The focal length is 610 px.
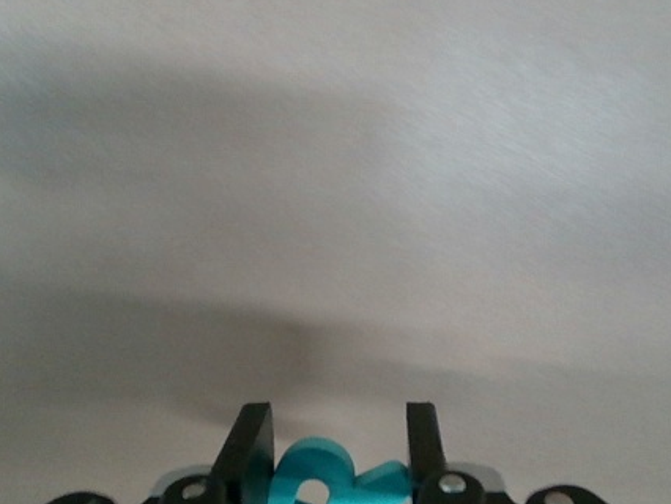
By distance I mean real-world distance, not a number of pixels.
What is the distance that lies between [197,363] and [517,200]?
0.401 ft

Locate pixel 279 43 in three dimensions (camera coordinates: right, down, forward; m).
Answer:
(-0.018, -0.067, 0.193)

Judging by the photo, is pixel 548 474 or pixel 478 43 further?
pixel 548 474

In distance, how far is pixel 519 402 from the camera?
0.720ft

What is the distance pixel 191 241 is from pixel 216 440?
7.1 cm

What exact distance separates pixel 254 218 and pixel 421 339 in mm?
71

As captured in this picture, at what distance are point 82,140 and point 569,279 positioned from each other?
170 millimetres

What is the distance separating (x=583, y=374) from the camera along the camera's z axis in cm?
21.8

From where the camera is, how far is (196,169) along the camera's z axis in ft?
0.66

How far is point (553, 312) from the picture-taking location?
0.698ft

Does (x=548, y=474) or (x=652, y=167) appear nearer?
(x=652, y=167)

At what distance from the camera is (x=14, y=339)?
0.693ft

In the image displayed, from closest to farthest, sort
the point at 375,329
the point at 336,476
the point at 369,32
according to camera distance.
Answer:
the point at 336,476
the point at 369,32
the point at 375,329

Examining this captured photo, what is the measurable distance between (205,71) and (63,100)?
45 mm

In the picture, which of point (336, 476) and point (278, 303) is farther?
point (278, 303)

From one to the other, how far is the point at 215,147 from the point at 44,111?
0.177 ft

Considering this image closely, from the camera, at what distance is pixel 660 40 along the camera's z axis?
7.64 inches

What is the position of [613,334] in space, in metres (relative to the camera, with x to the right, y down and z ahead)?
(0.100, 0.030, 0.215)

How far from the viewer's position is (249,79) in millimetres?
195

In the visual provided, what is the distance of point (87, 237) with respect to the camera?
20.5 centimetres

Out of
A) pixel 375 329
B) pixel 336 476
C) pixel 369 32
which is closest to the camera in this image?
pixel 336 476

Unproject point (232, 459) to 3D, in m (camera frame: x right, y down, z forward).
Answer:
(-0.022, 0.044, 0.135)

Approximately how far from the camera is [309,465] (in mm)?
154
